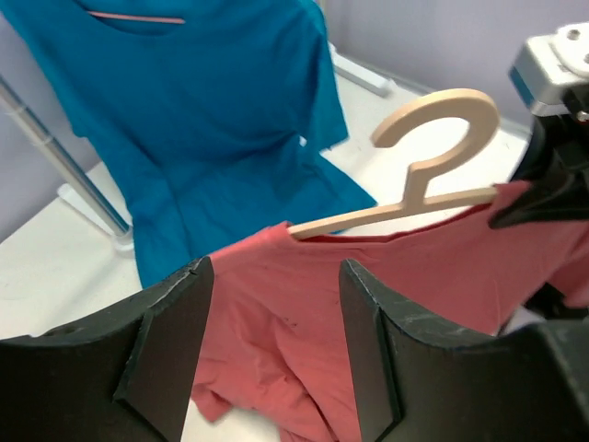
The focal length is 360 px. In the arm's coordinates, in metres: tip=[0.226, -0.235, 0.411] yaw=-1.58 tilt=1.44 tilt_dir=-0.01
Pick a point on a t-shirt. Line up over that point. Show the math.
T-shirt: pixel (274, 350)
Going straight down, the gripper lands at: (300, 385)
Gap right in the picture ≈ -0.030 m
Gap up in the picture ≈ 0.038 m
Picture right, in the arm's axes = (cos(yaw), sin(yaw)) = (cos(-1.58), sin(-1.58)) = (-0.009, -1.000)
Picture up, in the arm's axes = (-sin(yaw), cos(yaw)) = (1.000, -0.009)
Move = gap right · picture right + gap up · picture up = -0.030 · (-0.009, -1.000) + 0.038 · (1.000, -0.009) = (0.038, 0.030) m
Goal = tip + move = (0.226, -0.235) + (0.038, 0.030) = (0.264, -0.205) m
Distance to move = √(0.038² + 0.030²) = 0.048 m
Lined up before the move (within 0.02 m)? 0.048 ≥ 0.02, so no
